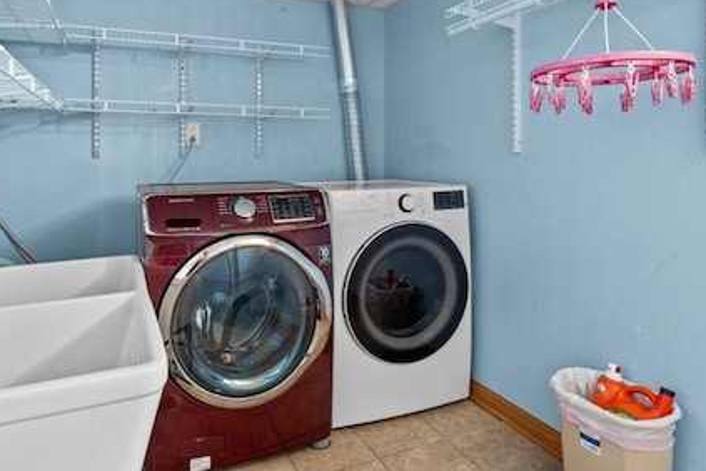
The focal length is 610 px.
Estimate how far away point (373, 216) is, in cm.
228.6
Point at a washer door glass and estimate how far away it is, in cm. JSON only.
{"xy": [244, 319], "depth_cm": 209.8}
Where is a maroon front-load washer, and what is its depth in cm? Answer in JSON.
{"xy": [239, 323], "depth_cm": 209.3}
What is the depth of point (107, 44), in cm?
263.2
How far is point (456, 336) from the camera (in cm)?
245.2
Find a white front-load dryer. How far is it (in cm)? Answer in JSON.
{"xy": [399, 298], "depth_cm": 238.7}
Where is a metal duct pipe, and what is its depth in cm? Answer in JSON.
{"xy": [349, 96], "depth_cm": 297.9}
